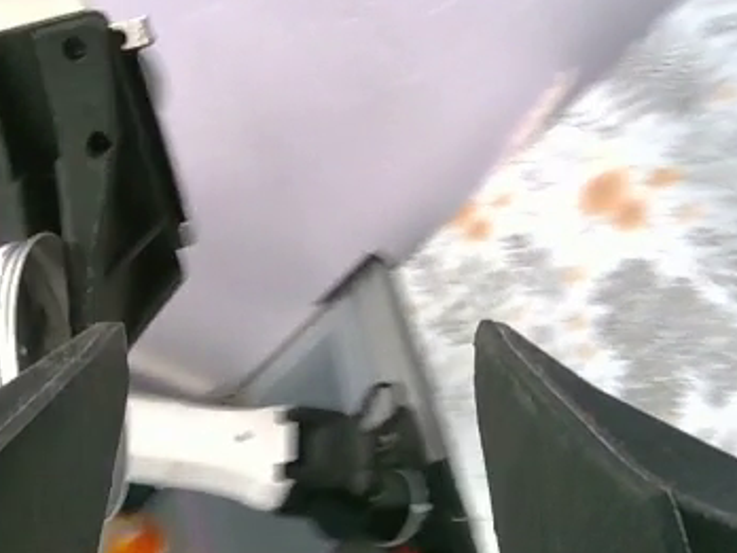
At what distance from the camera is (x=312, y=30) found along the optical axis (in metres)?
0.755

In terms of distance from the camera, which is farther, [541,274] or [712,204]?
[541,274]

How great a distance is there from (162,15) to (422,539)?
1.643 ft

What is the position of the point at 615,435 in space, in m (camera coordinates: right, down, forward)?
(0.027, 0.017, 0.094)

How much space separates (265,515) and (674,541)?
856 millimetres

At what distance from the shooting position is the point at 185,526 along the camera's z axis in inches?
39.31

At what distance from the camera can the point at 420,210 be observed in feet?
2.996

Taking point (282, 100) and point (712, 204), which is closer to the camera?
point (712, 204)

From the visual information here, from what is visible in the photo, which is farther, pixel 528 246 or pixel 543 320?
pixel 528 246

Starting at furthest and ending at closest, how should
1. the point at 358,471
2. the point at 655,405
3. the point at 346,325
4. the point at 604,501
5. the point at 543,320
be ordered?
the point at 346,325 → the point at 543,320 → the point at 358,471 → the point at 655,405 → the point at 604,501

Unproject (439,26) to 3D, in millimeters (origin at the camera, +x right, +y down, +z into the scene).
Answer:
(66, -235, 776)

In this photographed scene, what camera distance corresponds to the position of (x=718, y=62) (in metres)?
0.681

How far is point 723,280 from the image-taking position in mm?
595

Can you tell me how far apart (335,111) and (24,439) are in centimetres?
74.5

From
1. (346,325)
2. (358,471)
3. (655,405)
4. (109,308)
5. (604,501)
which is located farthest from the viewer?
(346,325)

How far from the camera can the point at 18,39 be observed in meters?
0.268

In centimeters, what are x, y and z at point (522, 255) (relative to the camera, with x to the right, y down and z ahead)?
(13.7, -2.0, 75.9)

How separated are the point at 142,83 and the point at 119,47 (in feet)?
0.061

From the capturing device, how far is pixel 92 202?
258 mm

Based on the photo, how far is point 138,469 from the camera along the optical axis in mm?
608

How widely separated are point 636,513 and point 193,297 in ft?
2.917

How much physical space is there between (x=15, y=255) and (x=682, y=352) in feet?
1.605

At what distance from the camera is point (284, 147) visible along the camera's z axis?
32.65 inches
